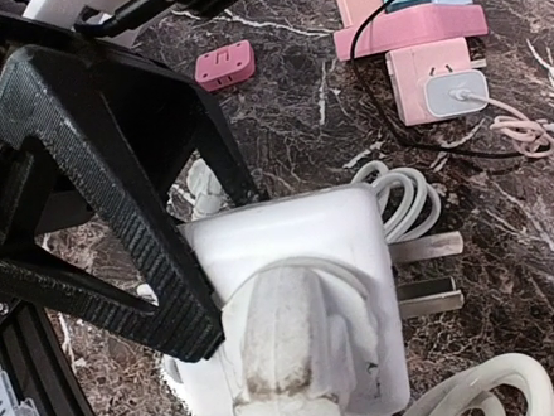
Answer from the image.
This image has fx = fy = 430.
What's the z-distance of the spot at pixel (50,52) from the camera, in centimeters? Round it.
approximately 9 cm

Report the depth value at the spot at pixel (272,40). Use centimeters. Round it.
approximately 47 cm

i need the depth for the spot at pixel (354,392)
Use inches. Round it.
approximately 4 in

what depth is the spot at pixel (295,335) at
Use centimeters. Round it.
approximately 7 cm

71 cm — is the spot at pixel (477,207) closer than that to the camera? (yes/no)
yes

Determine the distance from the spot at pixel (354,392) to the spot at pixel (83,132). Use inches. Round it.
approximately 3 in

